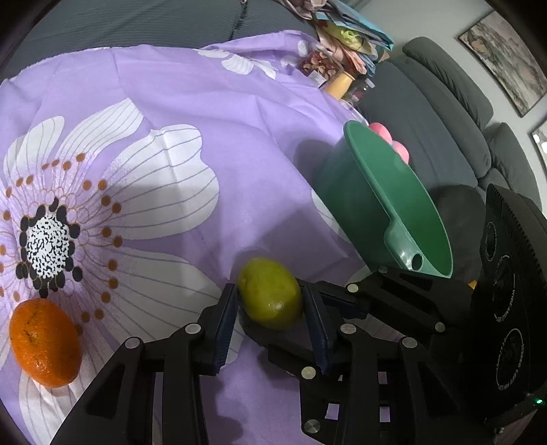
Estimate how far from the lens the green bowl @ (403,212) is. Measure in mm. It's about 277 mm away.
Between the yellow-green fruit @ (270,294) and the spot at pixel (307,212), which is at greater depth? The more distant is the spot at pixel (307,212).
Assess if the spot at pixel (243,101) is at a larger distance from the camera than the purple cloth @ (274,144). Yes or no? Yes.
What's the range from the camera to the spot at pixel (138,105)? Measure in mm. 127 mm or so.
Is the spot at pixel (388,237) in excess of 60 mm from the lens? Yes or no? Yes.
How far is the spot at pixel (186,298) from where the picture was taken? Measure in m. Maybe 0.11 m.
